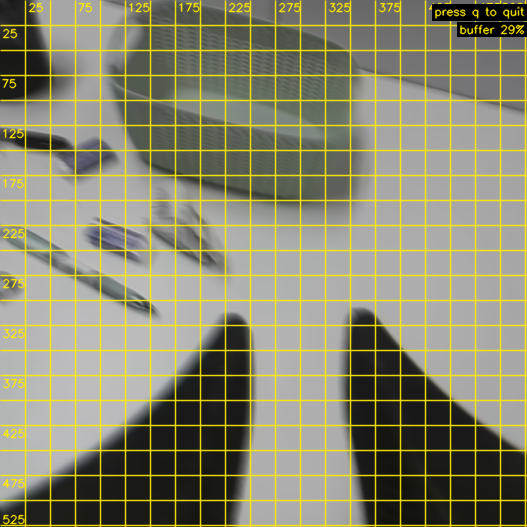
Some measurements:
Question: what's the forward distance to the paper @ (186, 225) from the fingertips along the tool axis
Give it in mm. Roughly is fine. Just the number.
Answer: 306

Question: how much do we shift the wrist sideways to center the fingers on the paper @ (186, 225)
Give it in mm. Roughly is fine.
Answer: left: 87

